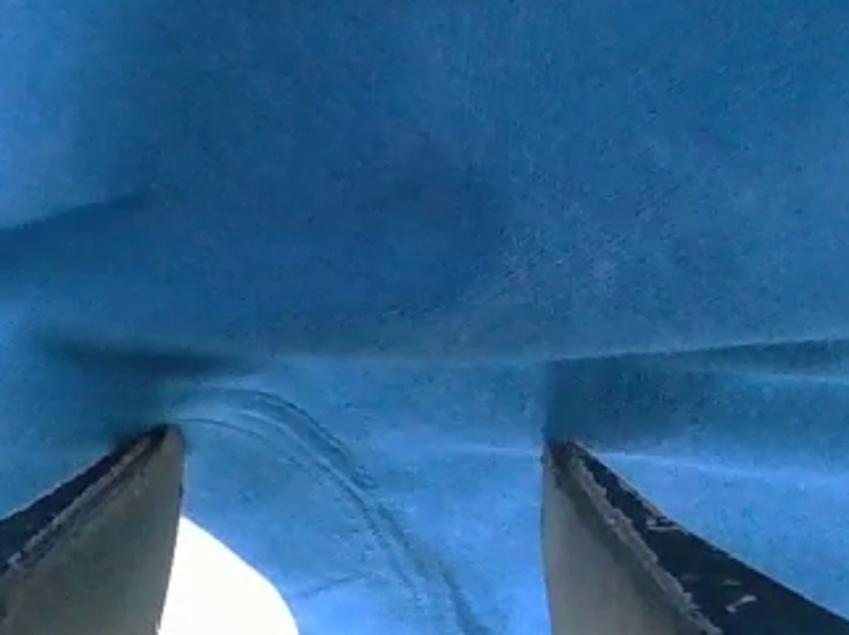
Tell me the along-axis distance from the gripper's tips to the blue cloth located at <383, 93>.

~0.012 m

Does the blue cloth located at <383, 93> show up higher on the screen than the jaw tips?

yes

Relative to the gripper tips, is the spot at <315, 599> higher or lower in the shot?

lower

